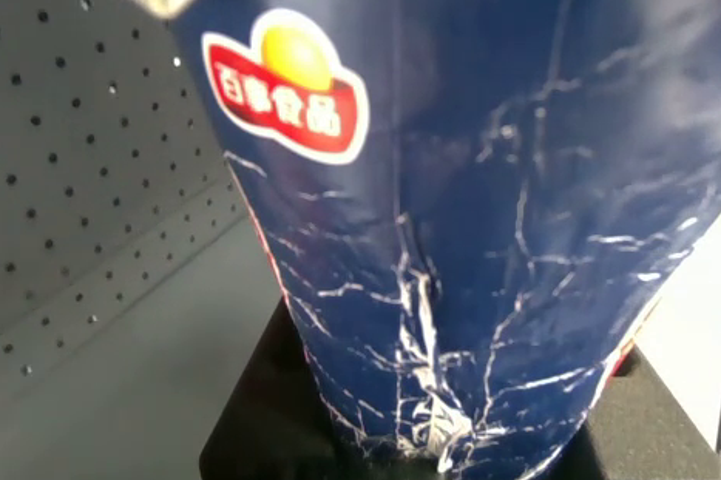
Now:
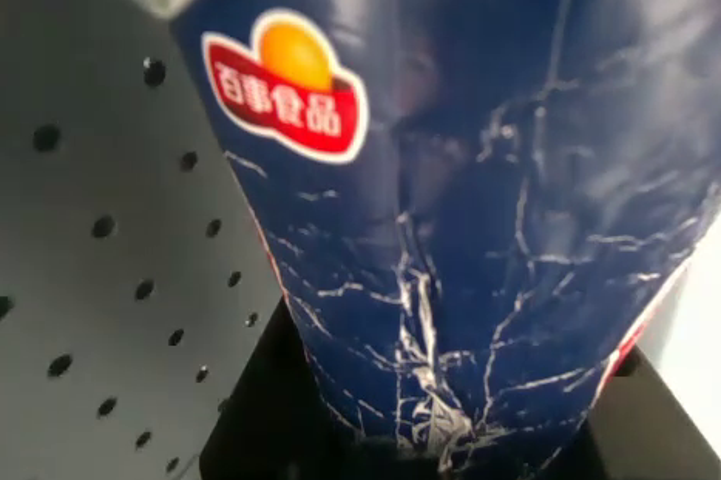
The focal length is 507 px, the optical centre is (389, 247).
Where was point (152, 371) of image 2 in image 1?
[91, 183]
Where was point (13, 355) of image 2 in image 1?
[38, 144]
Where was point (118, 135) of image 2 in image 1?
[85, 69]
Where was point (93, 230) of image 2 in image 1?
[72, 104]
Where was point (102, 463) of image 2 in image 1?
[64, 223]
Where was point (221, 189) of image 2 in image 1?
[127, 104]
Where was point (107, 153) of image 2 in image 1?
[80, 75]
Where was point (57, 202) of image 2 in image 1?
[61, 89]
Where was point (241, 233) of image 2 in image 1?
[138, 130]
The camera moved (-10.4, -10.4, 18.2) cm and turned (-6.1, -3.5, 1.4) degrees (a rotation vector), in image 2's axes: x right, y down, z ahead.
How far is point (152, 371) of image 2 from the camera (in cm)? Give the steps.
Match in image 1: (91, 183)
Lens distortion: small
With the camera's turn undone = (91, 183) rotated by (6.1, 3.5, -1.4) degrees = (124, 137)
Disparity in y = 137 − 371 = -234 px
Pixels from centre = 137 − 247 = -110 px
Depth = (focal length × move down − pixels from centre × move ahead) / disparity = (507 × (-10.4) − (-110) × 18.2) / (-234) = (-5272.8 − (-2002)) / (-234) = -3270.8 / (-234) = 14.0 cm
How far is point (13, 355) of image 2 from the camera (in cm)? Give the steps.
Match in image 1: (38, 144)
Lens distortion: small
With the camera's turn undone = (38, 144) rotated by (6.1, 3.5, -1.4) degrees = (71, 100)
Disparity in y = 100 − 355 = -255 px
Pixels from centre = 100 − 247 = -147 px
Depth = (focal length × move down − pixels from centre × move ahead) / disparity = (507 × (-10.4) − (-147) × 18.2) / (-255) = (-5272.8 − (-2675.4)) / (-255) = -2597.4 / (-255) = 10.2 cm
